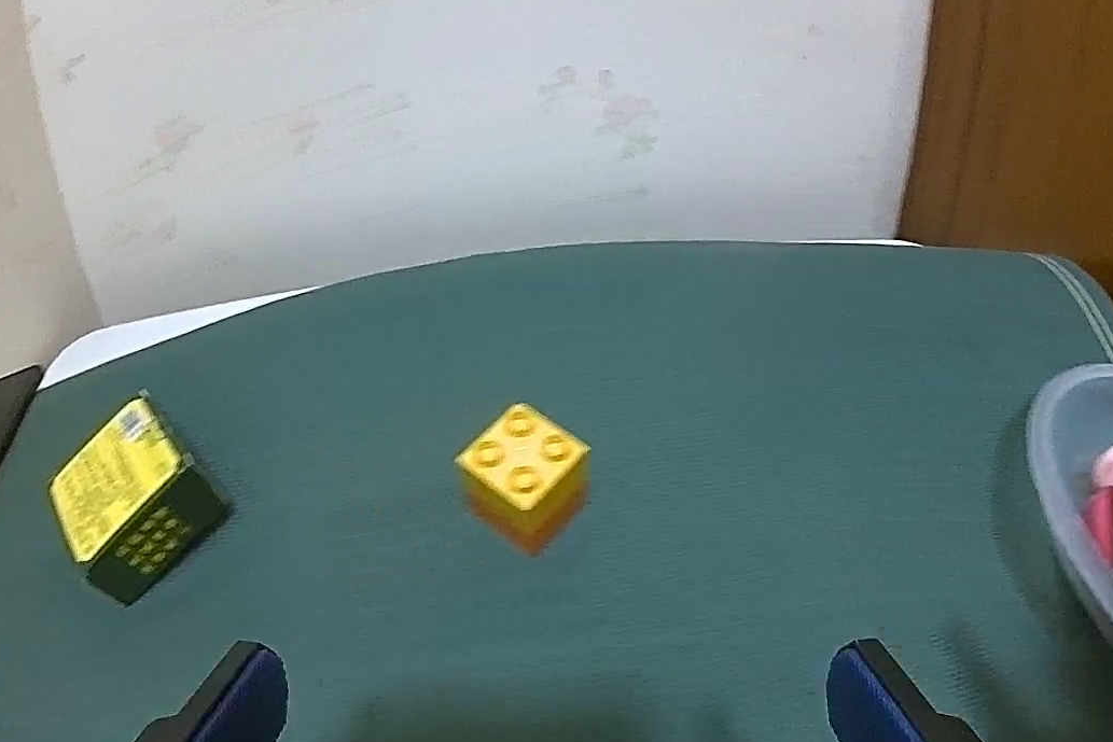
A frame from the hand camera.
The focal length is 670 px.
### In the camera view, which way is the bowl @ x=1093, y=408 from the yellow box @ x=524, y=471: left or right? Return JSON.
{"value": "right"}

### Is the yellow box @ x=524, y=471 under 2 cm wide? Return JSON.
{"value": false}

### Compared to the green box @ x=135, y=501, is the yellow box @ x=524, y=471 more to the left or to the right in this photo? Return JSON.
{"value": "right"}

